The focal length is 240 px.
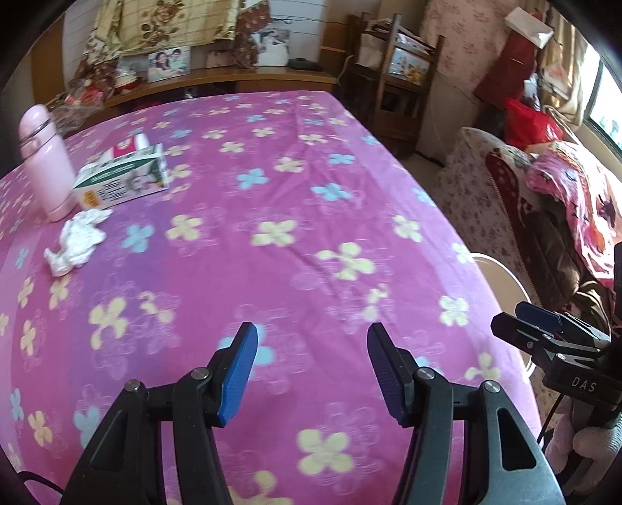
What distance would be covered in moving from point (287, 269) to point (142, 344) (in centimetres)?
13.2

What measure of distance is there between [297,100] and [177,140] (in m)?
0.329

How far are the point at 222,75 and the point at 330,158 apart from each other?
3.596 ft

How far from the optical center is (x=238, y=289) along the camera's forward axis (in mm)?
179

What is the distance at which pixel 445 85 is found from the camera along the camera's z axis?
3.244 ft

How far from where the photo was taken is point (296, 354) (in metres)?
0.157

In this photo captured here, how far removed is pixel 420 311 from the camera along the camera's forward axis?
193mm

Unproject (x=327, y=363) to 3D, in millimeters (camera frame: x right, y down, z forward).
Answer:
(12, 67, 157)

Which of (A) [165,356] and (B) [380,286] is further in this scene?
(B) [380,286]

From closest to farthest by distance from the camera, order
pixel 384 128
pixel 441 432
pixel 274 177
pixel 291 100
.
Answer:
pixel 441 432, pixel 274 177, pixel 291 100, pixel 384 128

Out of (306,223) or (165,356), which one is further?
(306,223)

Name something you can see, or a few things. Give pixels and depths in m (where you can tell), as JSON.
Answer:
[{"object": "small white-and-red container", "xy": [133, 145], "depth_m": 0.213}, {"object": "green-and-white carton", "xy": [122, 183], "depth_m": 0.190}, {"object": "table", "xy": [271, 202], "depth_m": 0.241}, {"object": "upright pale pink bottle", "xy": [46, 167]}]

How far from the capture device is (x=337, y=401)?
14.1 cm

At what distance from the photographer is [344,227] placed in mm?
236

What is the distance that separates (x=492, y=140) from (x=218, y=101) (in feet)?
2.809

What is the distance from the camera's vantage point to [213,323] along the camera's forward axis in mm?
160

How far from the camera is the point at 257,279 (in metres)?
0.186

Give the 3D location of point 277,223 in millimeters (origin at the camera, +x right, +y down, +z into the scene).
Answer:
(-31, -41, 225)
